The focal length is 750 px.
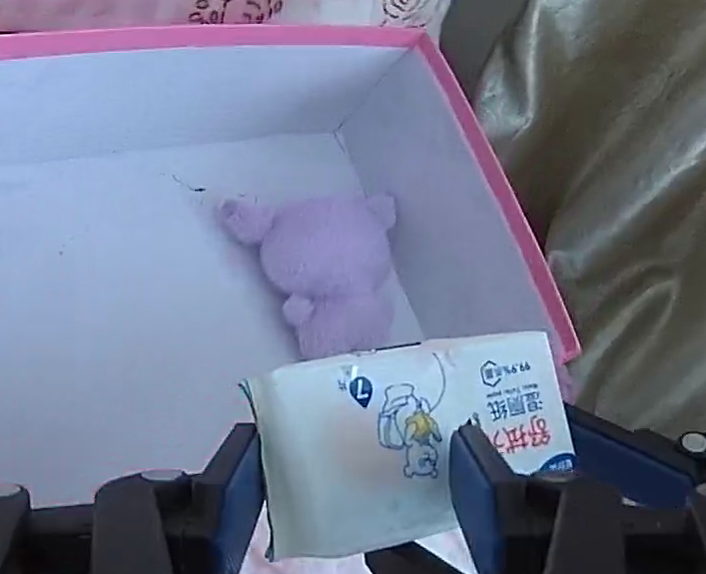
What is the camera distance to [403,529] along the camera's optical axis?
0.487 feet

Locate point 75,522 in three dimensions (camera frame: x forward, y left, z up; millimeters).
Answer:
(90, 36, -31)

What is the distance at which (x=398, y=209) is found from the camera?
462mm

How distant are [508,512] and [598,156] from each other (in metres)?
0.77

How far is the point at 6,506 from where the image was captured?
0.09 meters

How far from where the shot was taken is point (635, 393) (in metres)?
0.78

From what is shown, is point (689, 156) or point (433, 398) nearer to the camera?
point (433, 398)

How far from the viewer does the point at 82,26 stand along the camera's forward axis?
40.2 cm

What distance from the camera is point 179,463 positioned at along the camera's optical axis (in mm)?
355

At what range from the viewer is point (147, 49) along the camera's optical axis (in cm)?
32.8

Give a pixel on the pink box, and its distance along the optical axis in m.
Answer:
(460, 167), 0.414 m

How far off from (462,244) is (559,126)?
1.481 feet

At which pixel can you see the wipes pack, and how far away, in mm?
(397, 443), 154 mm

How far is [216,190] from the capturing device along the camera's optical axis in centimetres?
43.2

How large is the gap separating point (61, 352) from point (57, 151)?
112 millimetres

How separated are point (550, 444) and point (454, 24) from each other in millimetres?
908

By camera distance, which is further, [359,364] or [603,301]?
[603,301]

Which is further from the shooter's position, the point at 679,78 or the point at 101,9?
the point at 679,78

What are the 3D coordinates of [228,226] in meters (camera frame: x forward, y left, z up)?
(0.414, 0.070, 0.034)
